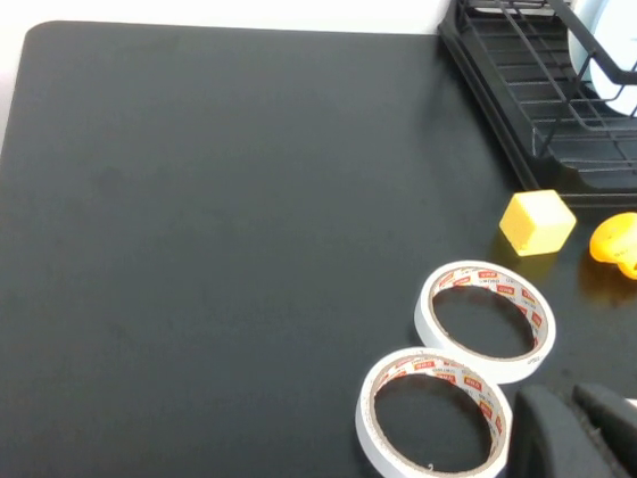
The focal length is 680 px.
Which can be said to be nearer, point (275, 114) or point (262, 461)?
point (262, 461)

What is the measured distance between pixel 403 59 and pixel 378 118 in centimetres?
11.6

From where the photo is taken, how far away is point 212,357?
431 millimetres

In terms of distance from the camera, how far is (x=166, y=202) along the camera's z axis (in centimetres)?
52.6

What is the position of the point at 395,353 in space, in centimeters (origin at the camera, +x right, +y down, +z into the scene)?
(4.9, 7.3, 43.6)

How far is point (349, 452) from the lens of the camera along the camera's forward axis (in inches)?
15.68

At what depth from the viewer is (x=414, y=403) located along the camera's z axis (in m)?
0.430

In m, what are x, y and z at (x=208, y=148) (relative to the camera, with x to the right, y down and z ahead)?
(-0.092, -0.076, 0.579)

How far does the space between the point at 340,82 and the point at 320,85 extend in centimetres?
2.2

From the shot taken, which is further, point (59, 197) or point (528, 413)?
point (59, 197)

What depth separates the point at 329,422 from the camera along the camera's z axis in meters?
0.410

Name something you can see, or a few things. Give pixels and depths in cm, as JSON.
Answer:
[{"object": "rack", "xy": [530, 106], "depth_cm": 68.2}]

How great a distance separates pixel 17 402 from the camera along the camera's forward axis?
0.389 metres

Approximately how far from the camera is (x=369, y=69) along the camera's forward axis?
705mm

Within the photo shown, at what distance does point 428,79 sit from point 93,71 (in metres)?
0.326

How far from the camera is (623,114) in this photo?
695mm

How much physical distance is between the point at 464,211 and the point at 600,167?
0.142 m
